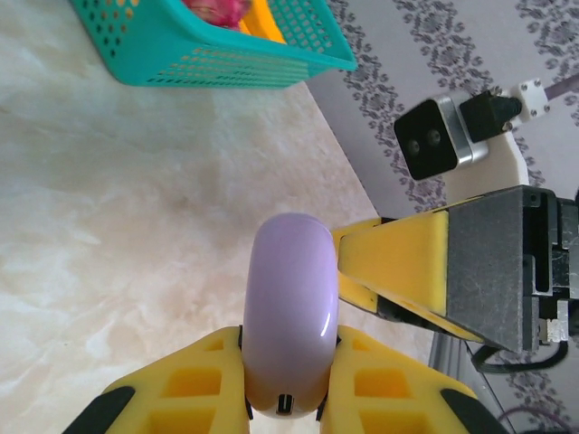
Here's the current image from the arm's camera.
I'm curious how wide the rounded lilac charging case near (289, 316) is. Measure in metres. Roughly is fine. It measures about 0.02 metres.
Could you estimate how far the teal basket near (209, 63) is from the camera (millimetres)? I'd say 296 millimetres.
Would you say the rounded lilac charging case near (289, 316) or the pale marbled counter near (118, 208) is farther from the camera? That's the pale marbled counter.
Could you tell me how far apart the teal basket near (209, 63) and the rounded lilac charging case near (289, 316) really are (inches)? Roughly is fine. Around 11 inches, point to point.
